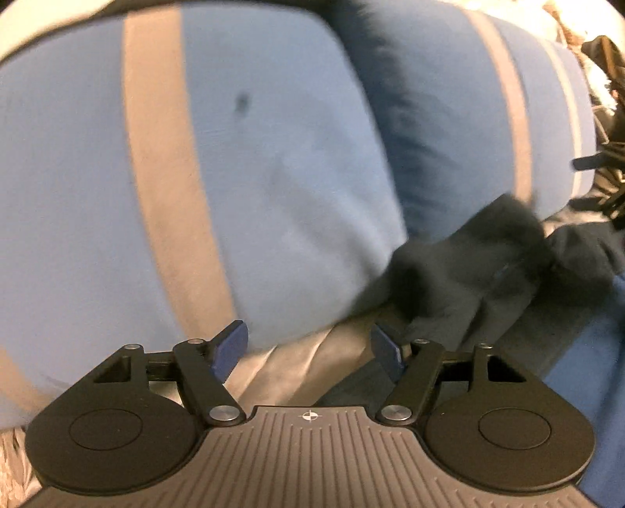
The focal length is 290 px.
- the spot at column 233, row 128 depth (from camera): 8.0 inches
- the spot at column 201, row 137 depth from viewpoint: 7.5 inches
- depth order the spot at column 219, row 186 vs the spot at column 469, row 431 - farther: the spot at column 219, row 186
